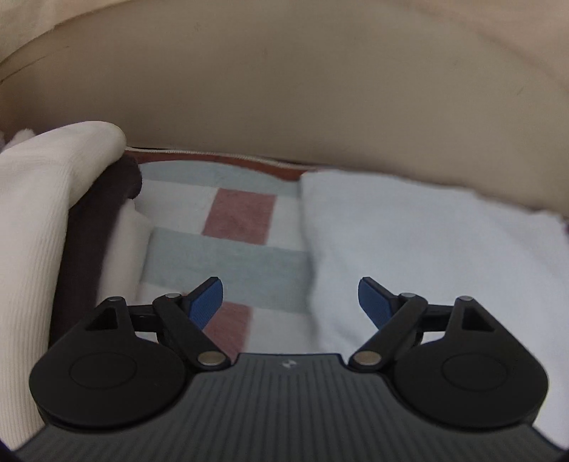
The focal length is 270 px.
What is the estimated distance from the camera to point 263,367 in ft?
0.195

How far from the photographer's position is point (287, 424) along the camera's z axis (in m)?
0.042

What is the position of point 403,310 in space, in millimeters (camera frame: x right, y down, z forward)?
(42, 30, 88)

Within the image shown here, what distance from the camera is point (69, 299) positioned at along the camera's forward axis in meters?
0.127

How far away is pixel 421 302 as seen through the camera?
0.302 feet

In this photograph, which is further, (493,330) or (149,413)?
(493,330)

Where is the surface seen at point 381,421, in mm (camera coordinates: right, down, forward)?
(19, 39, 41)

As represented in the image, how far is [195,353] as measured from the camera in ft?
0.212

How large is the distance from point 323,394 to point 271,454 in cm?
1.9

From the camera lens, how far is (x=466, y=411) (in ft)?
0.123

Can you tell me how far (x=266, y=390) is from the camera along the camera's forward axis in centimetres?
5.2

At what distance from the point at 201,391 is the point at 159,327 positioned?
48 mm

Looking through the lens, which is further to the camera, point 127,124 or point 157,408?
point 127,124

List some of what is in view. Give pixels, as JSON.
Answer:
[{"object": "beige wall", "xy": [284, 89]}, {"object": "blanket", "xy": [228, 249]}]

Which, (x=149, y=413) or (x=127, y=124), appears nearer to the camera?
(x=149, y=413)

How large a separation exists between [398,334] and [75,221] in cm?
20.5

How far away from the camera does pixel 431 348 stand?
0.062 meters

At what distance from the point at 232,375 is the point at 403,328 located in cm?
5.5
